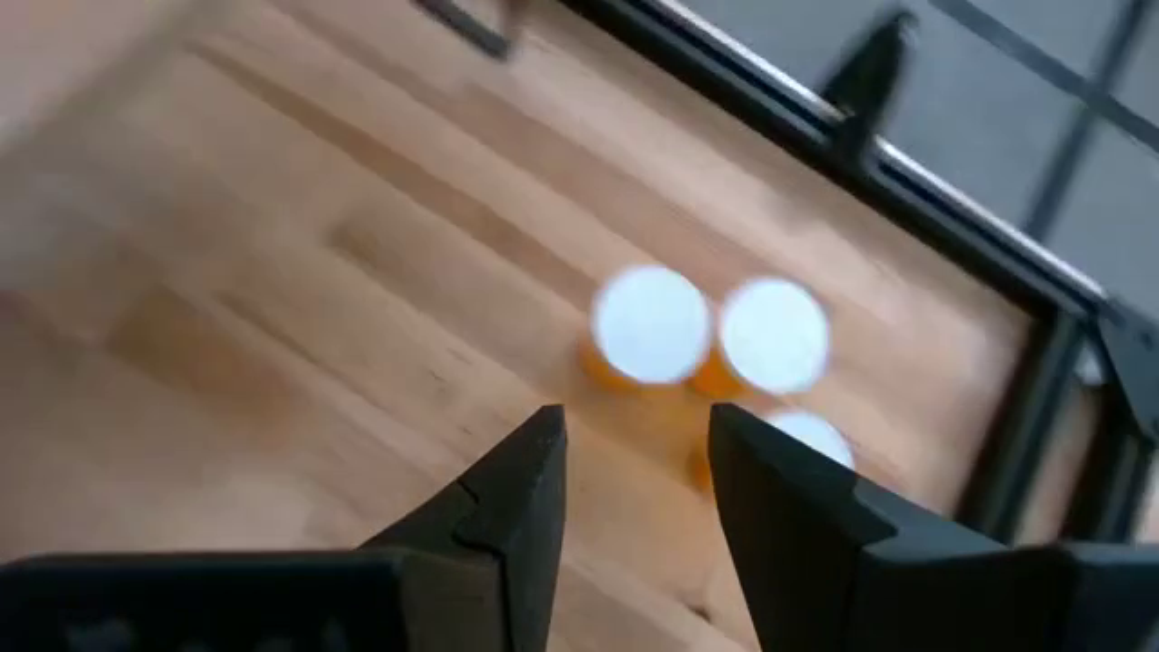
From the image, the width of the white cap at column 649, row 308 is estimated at 5 cm.
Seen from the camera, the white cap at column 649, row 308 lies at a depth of 22 cm.
